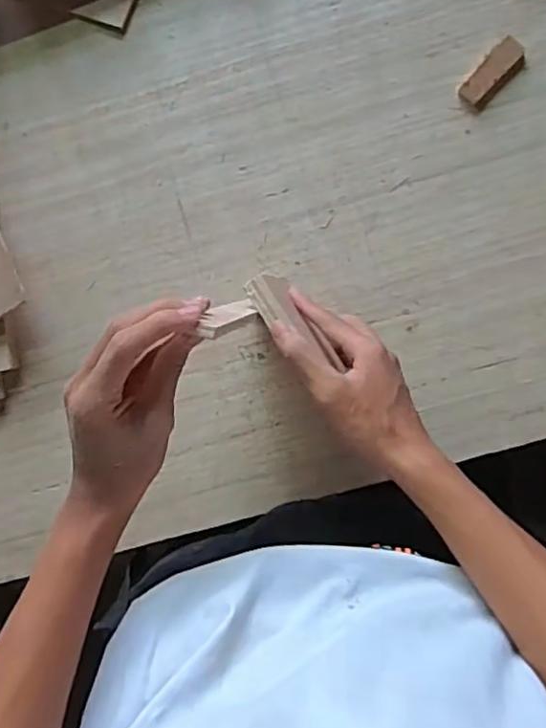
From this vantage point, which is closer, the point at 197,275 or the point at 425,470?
the point at 425,470

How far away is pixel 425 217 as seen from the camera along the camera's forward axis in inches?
22.16

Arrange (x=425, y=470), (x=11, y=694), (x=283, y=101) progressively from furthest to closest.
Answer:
(x=283, y=101) → (x=425, y=470) → (x=11, y=694)

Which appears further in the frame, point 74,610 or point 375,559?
point 375,559

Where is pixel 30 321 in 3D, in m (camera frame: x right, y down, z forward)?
(-0.227, -0.041, 0.565)

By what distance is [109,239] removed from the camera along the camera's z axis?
22.45 inches

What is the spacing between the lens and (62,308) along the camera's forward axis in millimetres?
568

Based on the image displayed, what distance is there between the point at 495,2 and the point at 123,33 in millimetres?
352

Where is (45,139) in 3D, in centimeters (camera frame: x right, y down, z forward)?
(-22.1, -21.9, 56.7)

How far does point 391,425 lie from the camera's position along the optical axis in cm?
44.7

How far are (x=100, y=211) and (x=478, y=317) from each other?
0.362 meters

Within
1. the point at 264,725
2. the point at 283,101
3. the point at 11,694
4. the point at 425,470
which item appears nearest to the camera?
the point at 264,725

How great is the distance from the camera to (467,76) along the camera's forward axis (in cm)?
55.1

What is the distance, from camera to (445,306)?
0.567 m

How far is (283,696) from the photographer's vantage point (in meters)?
0.347

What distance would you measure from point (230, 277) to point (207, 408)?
123mm

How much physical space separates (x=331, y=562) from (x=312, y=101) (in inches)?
15.55

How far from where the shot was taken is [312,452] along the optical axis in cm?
57.4

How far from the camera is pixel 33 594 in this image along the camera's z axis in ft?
1.272

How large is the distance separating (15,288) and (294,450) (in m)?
0.295

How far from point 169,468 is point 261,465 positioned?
8.3 cm

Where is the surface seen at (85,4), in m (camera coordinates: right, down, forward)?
(-0.183, -0.352, 0.556)

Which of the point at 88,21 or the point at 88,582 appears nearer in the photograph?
the point at 88,582
